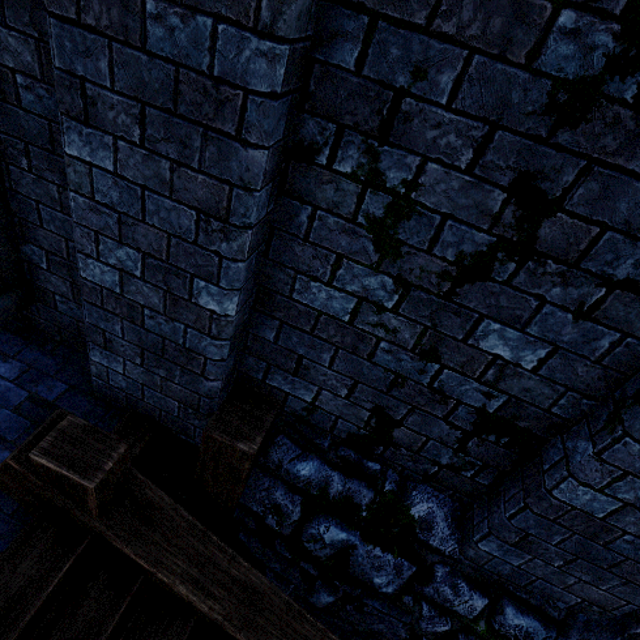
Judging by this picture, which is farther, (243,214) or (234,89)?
(243,214)

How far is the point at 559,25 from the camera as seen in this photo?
4.77 feet

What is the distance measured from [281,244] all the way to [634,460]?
195 cm

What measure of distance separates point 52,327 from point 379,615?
3.43 meters

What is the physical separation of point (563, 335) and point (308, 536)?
6.91 ft

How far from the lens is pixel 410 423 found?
2.70 meters

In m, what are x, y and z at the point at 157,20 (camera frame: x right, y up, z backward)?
(-0.60, 1.09, -1.51)

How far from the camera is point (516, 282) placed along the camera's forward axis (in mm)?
1982

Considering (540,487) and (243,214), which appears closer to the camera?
(243,214)

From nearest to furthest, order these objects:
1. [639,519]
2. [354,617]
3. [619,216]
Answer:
[619,216] → [639,519] → [354,617]

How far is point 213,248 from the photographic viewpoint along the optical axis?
2019 millimetres

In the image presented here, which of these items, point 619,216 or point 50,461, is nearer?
point 619,216

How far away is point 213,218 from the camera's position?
1.92 meters

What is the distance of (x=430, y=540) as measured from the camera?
2.89 meters

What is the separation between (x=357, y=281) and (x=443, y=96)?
91 centimetres

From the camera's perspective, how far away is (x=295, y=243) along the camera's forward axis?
2.20 metres

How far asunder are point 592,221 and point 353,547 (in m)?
2.45

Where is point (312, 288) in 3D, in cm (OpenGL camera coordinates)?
(-5, 18, -233)

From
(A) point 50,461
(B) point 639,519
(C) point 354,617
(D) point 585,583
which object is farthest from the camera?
(C) point 354,617

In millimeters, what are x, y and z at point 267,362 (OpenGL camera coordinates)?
(-364, -287, -2779)

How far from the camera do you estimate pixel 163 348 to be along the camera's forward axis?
2566 millimetres

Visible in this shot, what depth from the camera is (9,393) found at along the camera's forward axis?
296 cm

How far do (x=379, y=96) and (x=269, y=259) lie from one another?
97cm
